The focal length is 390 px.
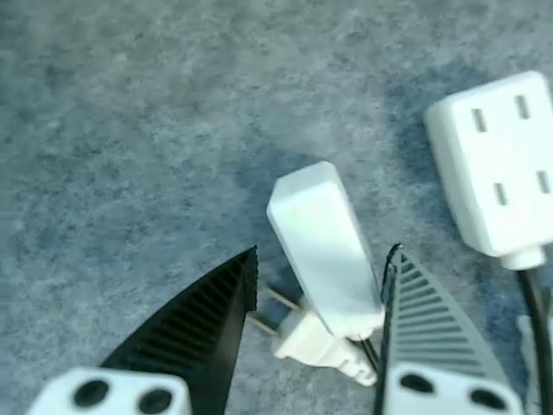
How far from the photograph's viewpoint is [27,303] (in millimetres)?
162

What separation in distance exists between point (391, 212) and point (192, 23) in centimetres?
10.3

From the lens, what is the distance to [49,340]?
0.164 meters

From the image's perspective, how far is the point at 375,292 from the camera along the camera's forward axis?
138mm

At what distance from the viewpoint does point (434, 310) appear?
0.097 metres

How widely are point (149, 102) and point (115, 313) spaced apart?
86 millimetres

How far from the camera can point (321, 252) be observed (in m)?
0.136

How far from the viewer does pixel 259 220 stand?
154 millimetres

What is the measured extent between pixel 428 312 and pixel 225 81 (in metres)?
0.105

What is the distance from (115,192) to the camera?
0.155 meters

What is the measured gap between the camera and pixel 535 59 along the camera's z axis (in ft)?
0.472

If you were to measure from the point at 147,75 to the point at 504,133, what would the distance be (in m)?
0.128

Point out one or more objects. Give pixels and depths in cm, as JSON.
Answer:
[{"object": "small two-prong plug", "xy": [307, 340], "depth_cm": 14.6}]

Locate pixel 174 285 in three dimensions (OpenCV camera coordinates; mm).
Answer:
(-41, 31, 158)

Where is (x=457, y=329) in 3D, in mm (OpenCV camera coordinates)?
(42, 28, 90)
